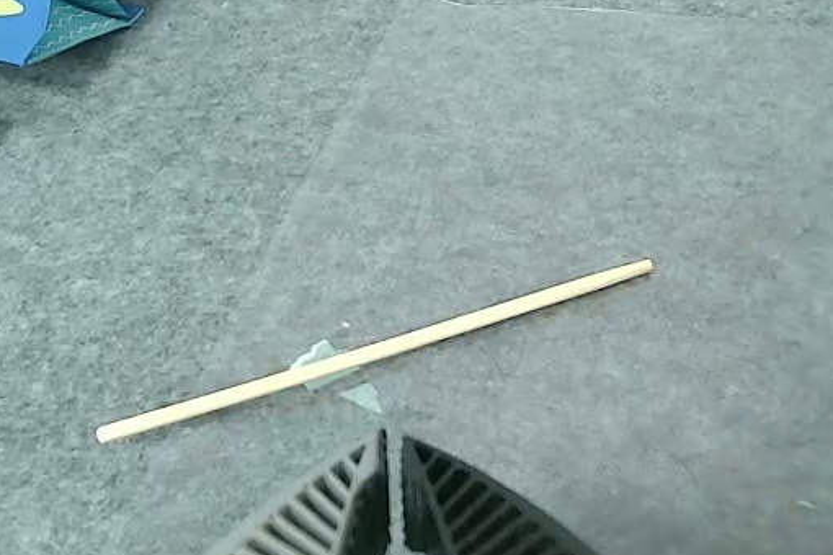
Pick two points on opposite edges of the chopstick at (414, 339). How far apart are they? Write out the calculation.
Actual span ~ 19.3 cm
Edge pixels: (97, 437), (652, 267)
Apparent span = sqrt((652 - 97)**2 + (437 - 267)**2) = 580 px
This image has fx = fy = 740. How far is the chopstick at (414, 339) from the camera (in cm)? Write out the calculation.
Distance from the camera = focal length * actual span / apparent span = 740 * 19.3 / 580 = 24.6 cm
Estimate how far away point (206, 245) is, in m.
0.284
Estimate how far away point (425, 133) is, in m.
0.306
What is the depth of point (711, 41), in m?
0.320
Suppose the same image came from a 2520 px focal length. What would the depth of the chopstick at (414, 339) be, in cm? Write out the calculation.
Distance from the camera = focal length * actual span / apparent span = 2520 * 19.3 / 580 = 83.9 cm
